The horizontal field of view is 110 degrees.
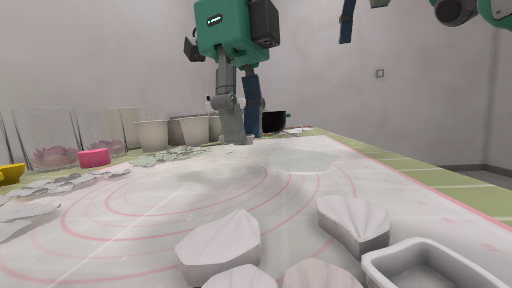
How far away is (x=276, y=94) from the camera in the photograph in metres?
2.26

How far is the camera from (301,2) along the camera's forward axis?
6.795 ft

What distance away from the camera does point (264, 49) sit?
0.20m

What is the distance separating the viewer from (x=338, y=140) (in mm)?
391

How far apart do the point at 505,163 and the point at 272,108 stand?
2479mm

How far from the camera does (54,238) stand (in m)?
0.11

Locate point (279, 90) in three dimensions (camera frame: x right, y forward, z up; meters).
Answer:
(0.292, 2.250, 0.664)

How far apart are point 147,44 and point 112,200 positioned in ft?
3.73

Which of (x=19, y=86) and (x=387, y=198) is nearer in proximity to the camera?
(x=387, y=198)

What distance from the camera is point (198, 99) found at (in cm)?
158.2

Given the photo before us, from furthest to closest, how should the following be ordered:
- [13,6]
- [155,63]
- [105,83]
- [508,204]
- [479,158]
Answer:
[479,158]
[155,63]
[105,83]
[13,6]
[508,204]

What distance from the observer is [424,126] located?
2.09 meters

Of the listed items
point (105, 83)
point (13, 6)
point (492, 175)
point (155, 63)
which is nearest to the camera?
point (13, 6)

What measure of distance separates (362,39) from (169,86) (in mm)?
2120

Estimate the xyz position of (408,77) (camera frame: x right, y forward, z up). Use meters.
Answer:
(1.712, 2.034, 0.746)

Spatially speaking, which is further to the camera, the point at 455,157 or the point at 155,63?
the point at 455,157

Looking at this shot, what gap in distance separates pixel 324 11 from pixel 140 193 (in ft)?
8.50

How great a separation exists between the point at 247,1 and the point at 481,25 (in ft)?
10.13

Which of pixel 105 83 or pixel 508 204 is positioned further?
pixel 105 83

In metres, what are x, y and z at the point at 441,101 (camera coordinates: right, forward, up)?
(2.072, 2.025, 0.475)

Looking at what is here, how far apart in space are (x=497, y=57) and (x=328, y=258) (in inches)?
125.31

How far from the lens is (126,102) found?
0.84 m

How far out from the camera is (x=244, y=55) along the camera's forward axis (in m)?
0.19
